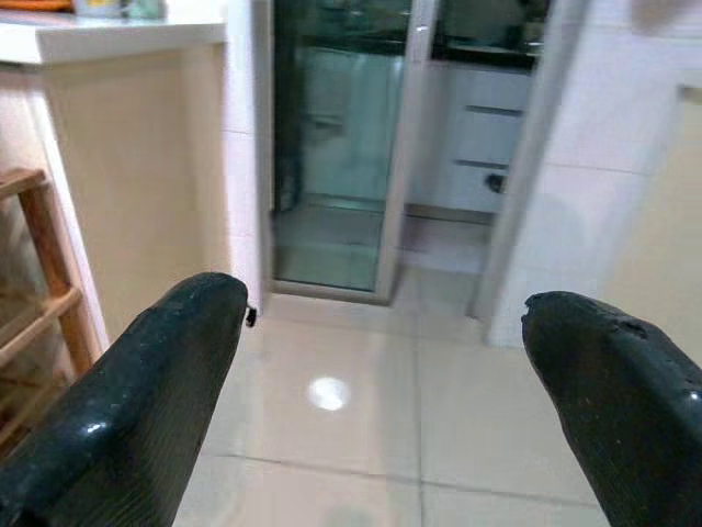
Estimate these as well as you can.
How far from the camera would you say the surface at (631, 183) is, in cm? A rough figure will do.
100
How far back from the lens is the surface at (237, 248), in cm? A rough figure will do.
120
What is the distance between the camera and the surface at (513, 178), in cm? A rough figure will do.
119
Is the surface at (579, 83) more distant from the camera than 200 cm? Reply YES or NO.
NO.
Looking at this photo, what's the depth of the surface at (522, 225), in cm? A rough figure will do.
110
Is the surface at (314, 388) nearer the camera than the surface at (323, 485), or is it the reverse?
surface at (323, 485)
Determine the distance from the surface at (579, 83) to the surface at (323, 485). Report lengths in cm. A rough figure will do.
97
